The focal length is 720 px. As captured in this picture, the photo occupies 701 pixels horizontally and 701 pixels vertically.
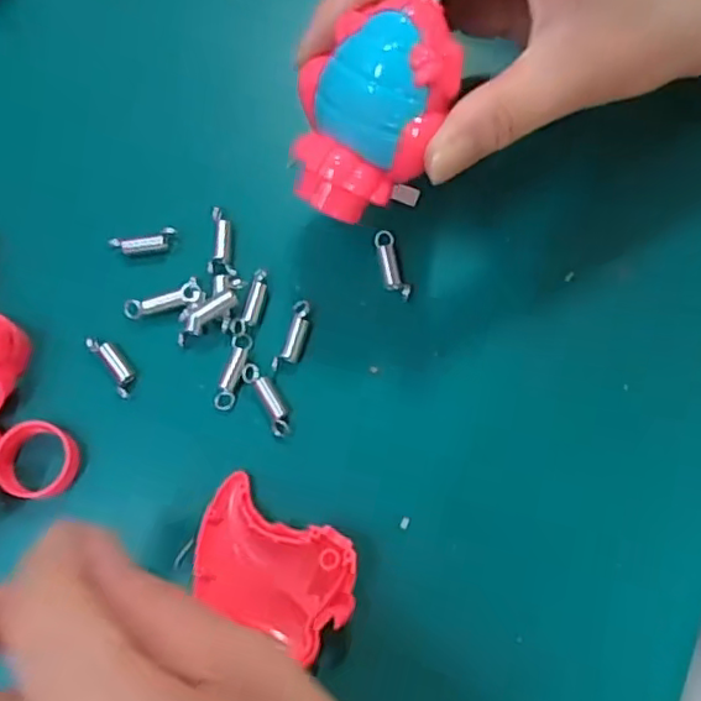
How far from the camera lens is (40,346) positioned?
0.272 m

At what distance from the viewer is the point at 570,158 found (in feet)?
0.914

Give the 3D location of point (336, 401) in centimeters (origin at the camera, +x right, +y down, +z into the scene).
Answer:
(-0.5, 1.8, 26.3)

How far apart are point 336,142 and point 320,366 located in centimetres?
8.3

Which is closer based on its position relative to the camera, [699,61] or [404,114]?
[404,114]

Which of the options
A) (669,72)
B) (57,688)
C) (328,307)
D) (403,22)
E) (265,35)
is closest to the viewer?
(57,688)

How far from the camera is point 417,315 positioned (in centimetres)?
26.9

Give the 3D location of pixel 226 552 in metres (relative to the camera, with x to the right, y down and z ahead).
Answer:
(-0.042, 0.067, 0.244)

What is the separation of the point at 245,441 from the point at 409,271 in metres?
0.088

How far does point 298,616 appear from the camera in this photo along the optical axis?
236 millimetres

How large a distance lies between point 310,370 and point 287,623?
86mm

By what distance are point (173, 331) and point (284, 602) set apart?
104 mm

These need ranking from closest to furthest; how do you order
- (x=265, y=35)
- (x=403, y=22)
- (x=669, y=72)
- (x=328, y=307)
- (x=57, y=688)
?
1. (x=57, y=688)
2. (x=403, y=22)
3. (x=669, y=72)
4. (x=328, y=307)
5. (x=265, y=35)

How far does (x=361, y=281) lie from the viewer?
10.77 inches

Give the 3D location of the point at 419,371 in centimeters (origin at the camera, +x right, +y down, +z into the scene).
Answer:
(2.5, 0.8, 26.5)

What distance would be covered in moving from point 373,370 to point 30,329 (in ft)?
0.431

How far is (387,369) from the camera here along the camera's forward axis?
0.265 m

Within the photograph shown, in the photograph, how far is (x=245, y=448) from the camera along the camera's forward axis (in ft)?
0.847

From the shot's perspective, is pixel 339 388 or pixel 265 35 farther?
pixel 265 35

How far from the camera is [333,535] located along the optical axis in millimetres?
230

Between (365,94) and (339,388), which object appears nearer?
(365,94)

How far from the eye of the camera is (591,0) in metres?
0.210

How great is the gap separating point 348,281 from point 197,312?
58 millimetres
